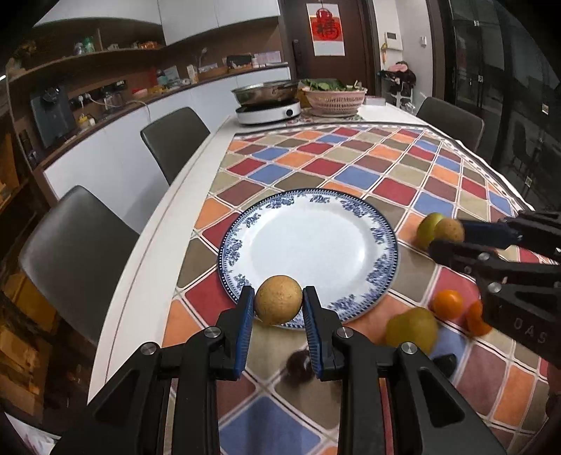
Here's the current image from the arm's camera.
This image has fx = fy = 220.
Any idea how far the small tan round fruit at pixel (278, 303) is from the metal pot at pixel (266, 93)? -> approximately 73.1 centimeters
Tell me the distance from the viewpoint to the yellow pear at pixel (412, 329). -> approximately 13.1 centimeters
what depth is the small tan round fruit at pixel (278, 303) at -> approximately 10.2 centimeters
I'm wondering how far the blue-rimmed white plate at pixel (308, 245) is from the yellow pear at pixel (412, 329). -> approximately 16.0 centimeters
From this vantage point, how far off is the blue-rimmed white plate at pixel (308, 245)? -> approximately 26.3 centimeters
Does the metal pot at pixel (266, 93) or point (326, 287) sit farther from the camera? -> the metal pot at pixel (266, 93)
Checking: how far is point (251, 118) from my camera right now? -> approximately 66.7 centimeters
Depth to point (380, 91), please. -> approximately 169.3 centimeters
